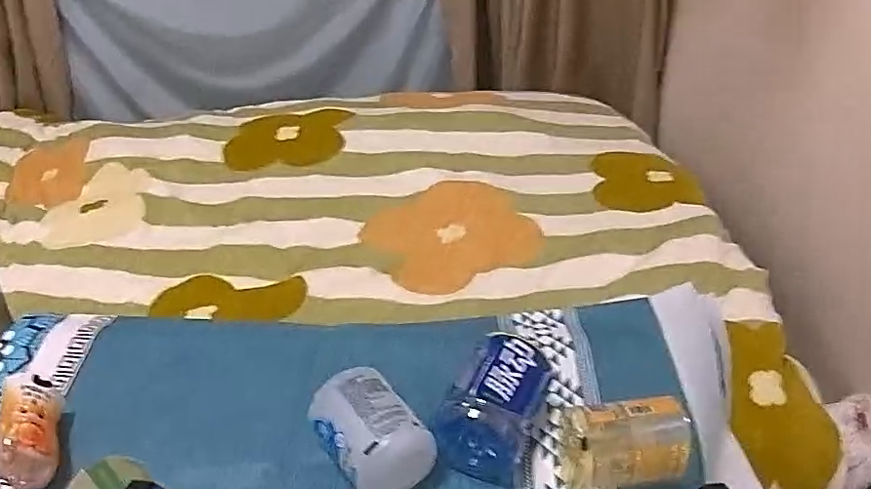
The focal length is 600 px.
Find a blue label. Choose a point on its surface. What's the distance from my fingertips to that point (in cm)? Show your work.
Where the fingertips would meet: pixel (426, 485), depth: about 12.9 cm
Blue label: pixel (510, 378), depth: about 40.5 cm
Forward = object depth - fingertip depth = 40.5 - 12.9 = 27.6 cm
Right of the fingertips: about 5.9 cm
Down from the fingertips: about 0.3 cm
Distance = sqrt(forward^2 + right^2 + down^2) = sqrt(27.6^2 + 5.9^2 + 0.3^2) = 28.2 cm
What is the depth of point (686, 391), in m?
0.457
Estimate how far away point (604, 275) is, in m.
0.834
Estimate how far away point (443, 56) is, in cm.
157.8
